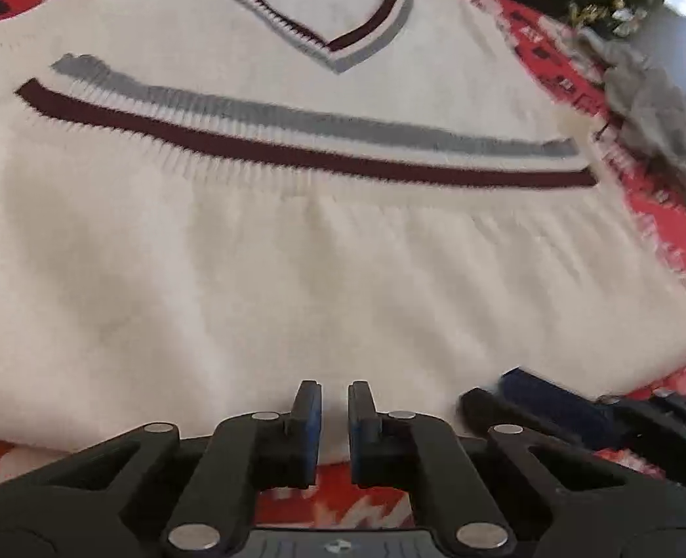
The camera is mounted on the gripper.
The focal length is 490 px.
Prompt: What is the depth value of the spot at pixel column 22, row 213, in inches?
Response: 6

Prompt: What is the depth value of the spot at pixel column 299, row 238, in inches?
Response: 8

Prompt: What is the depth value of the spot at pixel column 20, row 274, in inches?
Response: 6

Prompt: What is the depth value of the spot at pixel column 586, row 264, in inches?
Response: 10

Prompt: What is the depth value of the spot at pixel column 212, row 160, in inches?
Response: 8

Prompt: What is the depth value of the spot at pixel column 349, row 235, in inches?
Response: 8

